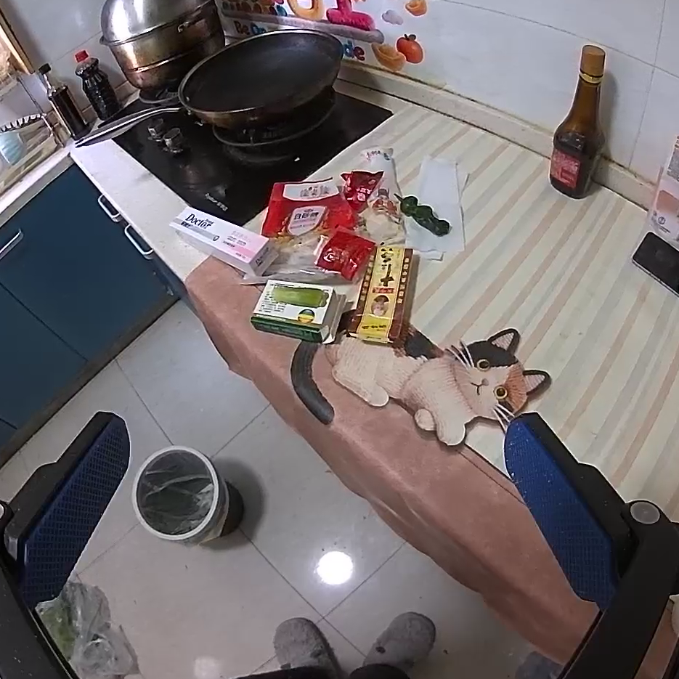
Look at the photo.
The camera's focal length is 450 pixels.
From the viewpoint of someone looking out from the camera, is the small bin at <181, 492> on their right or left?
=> left
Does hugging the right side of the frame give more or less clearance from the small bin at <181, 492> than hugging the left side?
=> more
